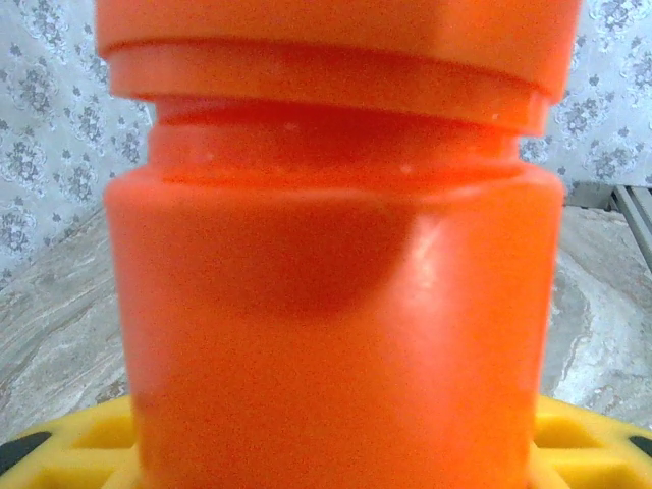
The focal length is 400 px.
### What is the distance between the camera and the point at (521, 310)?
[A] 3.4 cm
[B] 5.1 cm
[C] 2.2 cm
B

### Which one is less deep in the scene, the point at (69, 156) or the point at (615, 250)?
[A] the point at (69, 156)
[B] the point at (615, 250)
B

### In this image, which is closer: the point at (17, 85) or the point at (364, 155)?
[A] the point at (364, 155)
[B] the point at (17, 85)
A

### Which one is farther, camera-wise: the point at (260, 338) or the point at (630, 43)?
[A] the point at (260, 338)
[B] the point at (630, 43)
B

